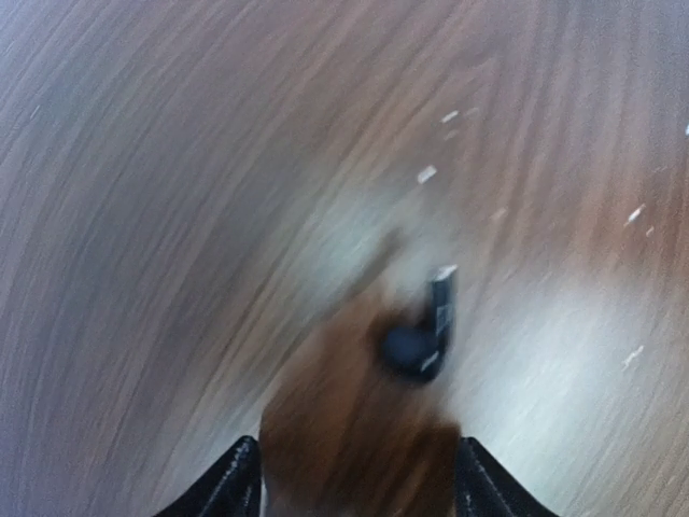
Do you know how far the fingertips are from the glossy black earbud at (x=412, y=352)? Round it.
About 3 centimetres from the glossy black earbud at (x=412, y=352).
